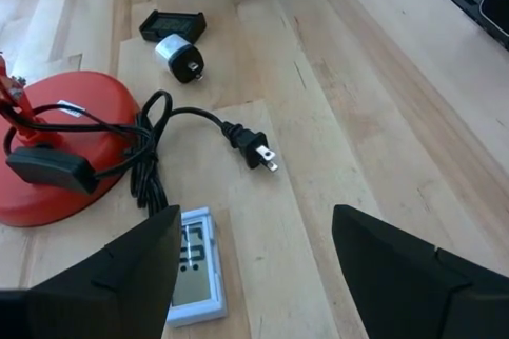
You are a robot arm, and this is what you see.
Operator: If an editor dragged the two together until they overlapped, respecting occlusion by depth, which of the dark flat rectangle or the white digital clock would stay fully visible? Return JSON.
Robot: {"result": "the white digital clock"}
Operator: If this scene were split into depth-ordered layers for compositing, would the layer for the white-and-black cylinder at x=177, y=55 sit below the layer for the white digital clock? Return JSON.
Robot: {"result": "yes"}
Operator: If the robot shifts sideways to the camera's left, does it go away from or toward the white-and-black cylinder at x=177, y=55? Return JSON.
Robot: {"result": "toward"}
